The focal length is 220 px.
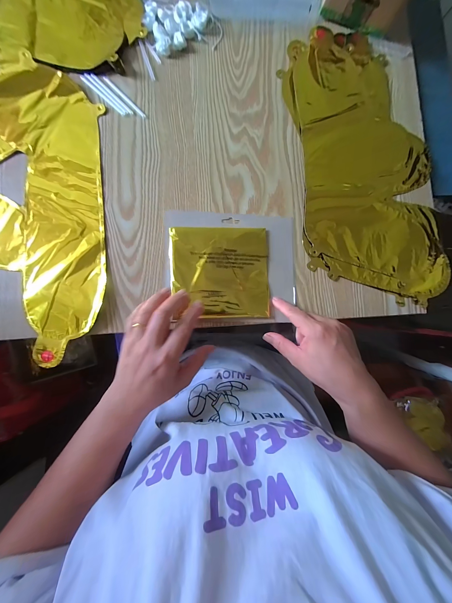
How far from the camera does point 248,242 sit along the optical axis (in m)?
0.33

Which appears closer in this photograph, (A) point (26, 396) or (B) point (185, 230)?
(B) point (185, 230)

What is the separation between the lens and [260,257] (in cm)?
32.8

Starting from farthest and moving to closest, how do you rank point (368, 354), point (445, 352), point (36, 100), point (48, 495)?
point (445, 352) → point (368, 354) → point (36, 100) → point (48, 495)

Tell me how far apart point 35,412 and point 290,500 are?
0.85 m

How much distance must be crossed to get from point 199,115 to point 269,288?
29.7 centimetres

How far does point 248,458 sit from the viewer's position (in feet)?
0.65

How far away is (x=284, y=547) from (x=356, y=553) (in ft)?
0.15

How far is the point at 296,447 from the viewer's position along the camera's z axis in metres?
0.20

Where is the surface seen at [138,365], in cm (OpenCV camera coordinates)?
(-9.5, 6.9, 23.7)

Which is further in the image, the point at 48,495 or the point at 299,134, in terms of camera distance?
the point at 299,134

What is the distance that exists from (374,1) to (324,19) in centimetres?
7.8

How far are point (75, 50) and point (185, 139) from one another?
208mm

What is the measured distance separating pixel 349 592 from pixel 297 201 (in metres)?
0.40

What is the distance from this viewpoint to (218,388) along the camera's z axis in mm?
344

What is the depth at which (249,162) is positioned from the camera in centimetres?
34.7

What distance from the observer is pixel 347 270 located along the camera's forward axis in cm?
34.6

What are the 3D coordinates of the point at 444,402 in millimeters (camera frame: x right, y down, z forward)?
(650, 301, 649)

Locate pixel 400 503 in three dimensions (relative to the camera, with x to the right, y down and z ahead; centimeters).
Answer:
(14.4, 16.8, 18.1)

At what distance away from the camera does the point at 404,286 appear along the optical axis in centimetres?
35.5

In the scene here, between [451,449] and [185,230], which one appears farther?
[451,449]

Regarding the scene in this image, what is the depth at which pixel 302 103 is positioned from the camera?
0.37 metres

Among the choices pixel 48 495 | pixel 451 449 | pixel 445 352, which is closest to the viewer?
pixel 48 495
